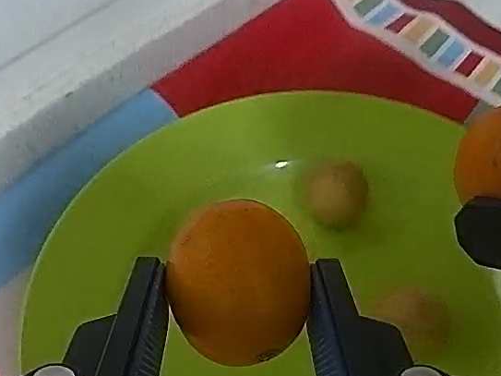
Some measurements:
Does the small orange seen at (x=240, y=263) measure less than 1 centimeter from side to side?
No

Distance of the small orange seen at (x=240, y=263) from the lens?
Roughly 4.1 inches from the viewpoint.

